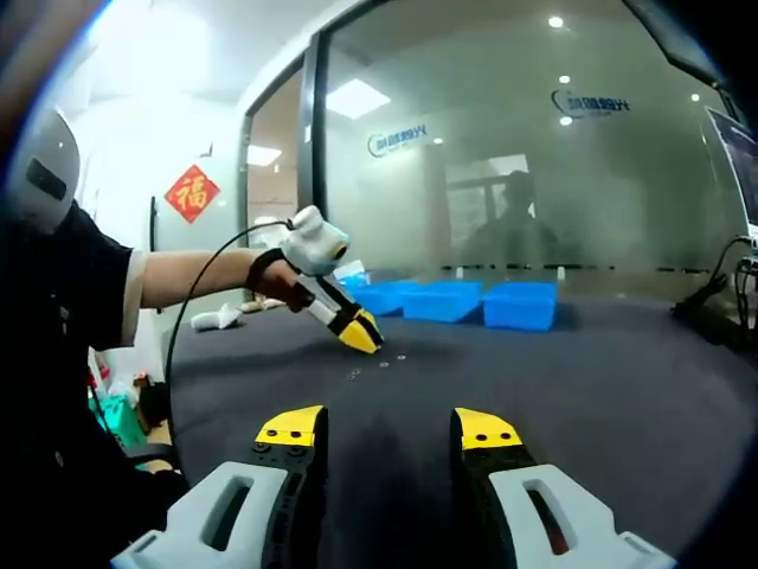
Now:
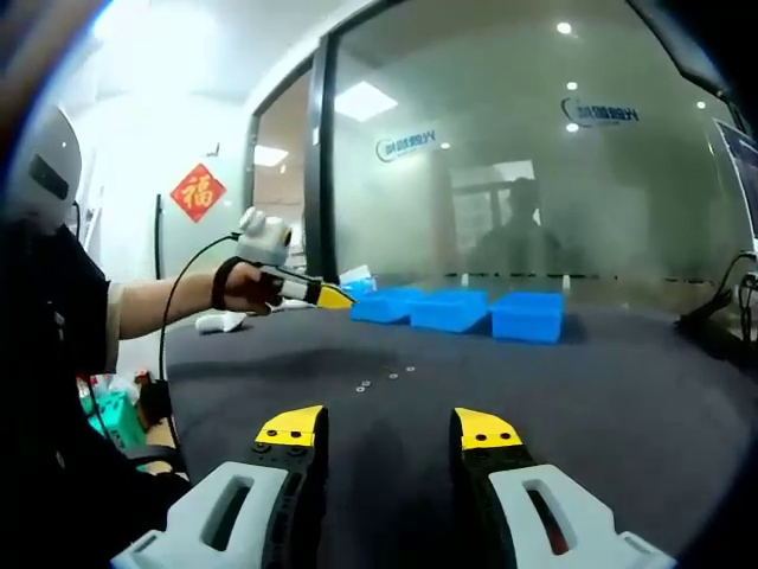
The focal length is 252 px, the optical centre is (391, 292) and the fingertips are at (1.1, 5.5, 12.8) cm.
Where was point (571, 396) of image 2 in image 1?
[566, 384]
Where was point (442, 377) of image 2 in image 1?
[436, 369]
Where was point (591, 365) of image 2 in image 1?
[586, 353]
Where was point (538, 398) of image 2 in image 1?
[532, 387]
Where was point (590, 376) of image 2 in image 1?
[584, 363]
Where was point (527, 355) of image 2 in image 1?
[521, 343]
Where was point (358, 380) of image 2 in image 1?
[350, 370]
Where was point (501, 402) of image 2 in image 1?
[501, 400]
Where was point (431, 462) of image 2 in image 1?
[429, 459]
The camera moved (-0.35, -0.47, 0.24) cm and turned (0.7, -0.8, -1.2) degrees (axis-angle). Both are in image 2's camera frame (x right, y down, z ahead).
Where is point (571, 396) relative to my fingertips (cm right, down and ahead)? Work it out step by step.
Same point in image 1: (566, 384)
Lens distortion: too large to triangulate
Estimated depth ~ 18.0 cm
Right of the camera ~ 17.3 cm
Down from the camera ~ 10.0 cm
From the fingertips = (right, down, depth) - fingertips = (17.3, 10.0, 18.0) - (1.1, 5.5, 12.8) = (16.2, 4.5, 5.2) cm
Between the fingers? no
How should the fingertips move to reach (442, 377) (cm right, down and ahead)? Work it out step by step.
Same point in image 1: (436, 369)
Lens distortion: small
Corrected for the turn = (436, 369) rotated by (-0.7, 0.8, 1.2) degrees = (438, 374)
Disparity in x = 438 - 442 = -4 px, too small to triangulate
Estimated depth ~ 26.8 cm
Right of the camera ~ 5.7 cm
Down from the camera ~ 9.6 cm
From the fingertips = (right, down, depth) - fingertips = (5.7, 9.6, 26.8) - (1.1, 5.5, 12.8) = (4.6, 4.1, 14.0) cm
Between the fingers? no
